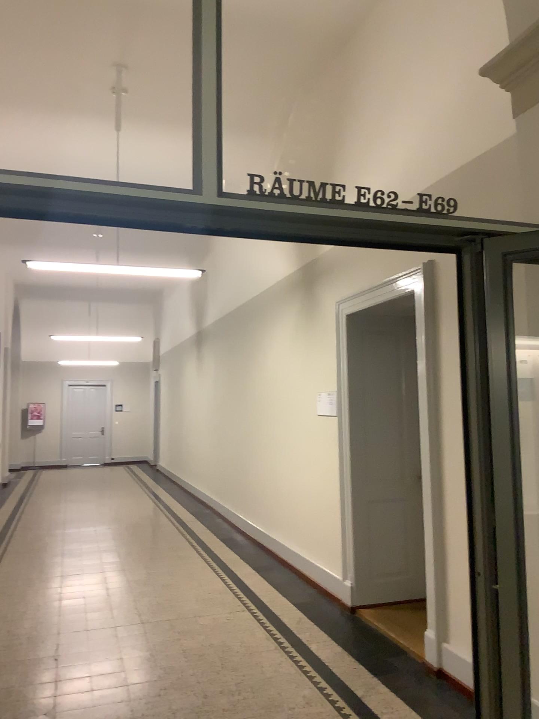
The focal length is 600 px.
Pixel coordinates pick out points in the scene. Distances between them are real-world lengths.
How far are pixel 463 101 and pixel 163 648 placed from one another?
12.8ft

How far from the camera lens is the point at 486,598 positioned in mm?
1670

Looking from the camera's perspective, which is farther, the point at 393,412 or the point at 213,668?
the point at 393,412

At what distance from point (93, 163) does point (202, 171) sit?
285 millimetres

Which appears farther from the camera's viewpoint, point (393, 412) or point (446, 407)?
point (393, 412)

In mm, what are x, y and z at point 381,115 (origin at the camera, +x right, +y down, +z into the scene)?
(843, -1758, 4434)

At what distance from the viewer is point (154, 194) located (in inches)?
61.4

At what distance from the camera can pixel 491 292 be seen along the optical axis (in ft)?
5.79

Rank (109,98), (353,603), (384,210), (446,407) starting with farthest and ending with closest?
(353,603)
(446,407)
(384,210)
(109,98)

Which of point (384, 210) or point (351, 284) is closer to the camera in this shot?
point (384, 210)

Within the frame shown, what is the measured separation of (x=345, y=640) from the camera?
407 centimetres

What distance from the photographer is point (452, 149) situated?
357cm

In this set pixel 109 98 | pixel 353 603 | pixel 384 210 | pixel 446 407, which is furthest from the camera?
pixel 353 603

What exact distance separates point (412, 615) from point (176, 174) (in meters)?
3.95

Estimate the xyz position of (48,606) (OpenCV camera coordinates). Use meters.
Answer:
(-1.73, 2.00, 4.69)

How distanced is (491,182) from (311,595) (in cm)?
352

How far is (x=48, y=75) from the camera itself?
1.52m

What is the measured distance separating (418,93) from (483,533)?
10.4 feet

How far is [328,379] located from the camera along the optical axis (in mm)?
4883

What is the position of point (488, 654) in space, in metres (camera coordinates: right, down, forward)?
(0.60, 0.83, 1.64)

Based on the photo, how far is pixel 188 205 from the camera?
1.59 m

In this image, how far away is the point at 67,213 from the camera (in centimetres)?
152

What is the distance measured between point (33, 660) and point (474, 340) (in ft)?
11.5
